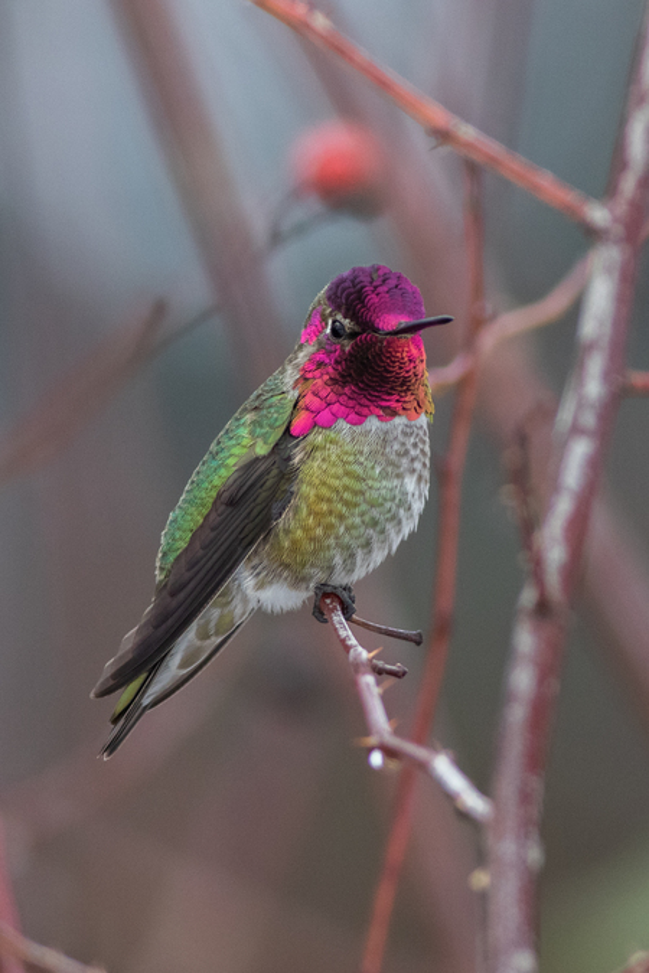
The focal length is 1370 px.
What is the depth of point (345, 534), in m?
0.27
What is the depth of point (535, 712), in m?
0.24
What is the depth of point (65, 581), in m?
0.34
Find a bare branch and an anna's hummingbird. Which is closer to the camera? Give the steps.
Bare branch: pixel (384, 730), depth: about 19.3 cm
Anna's hummingbird: pixel (292, 489), depth: about 25.9 cm
Comparison: 19.3 < 25.9
Answer: bare branch
